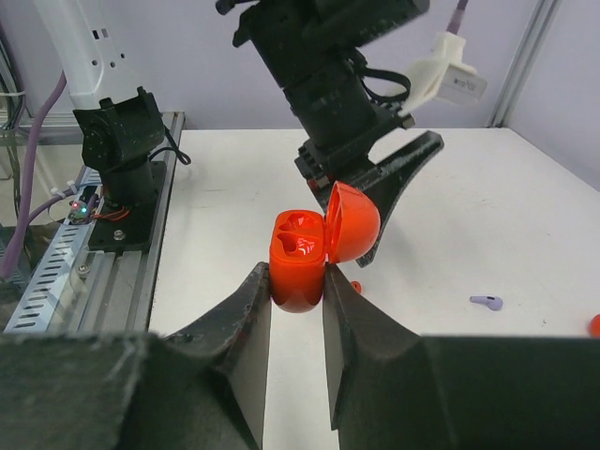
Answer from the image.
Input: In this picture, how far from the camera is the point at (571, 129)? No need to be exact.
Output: ~68 cm.
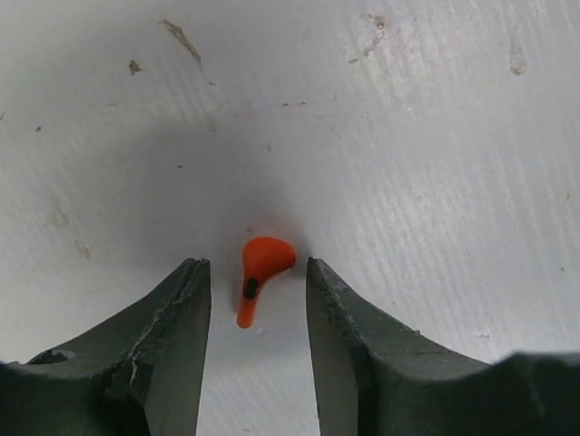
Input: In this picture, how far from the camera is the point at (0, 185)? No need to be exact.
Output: ~14 cm.
